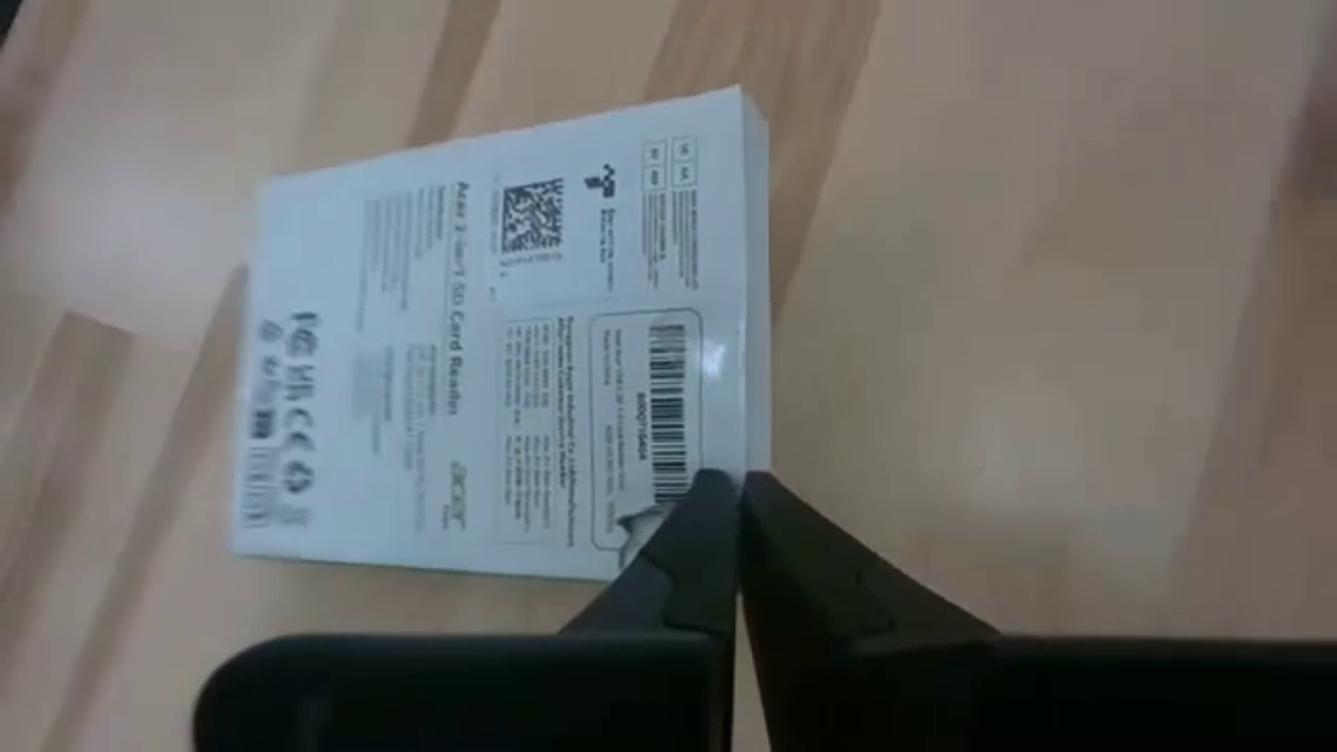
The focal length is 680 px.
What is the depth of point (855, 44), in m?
0.151
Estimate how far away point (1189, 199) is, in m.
0.136
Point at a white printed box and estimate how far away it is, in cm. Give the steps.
Position in the image: (502, 343)
Edges: (500, 134), (500, 571)
Span in the image = 571 - 134 = 437 px
True span: about 8.2 cm
Distance from the camera = focal length * true span / span in the image = 680 * 8.2 / 437 = 12.8 cm
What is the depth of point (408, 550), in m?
0.128
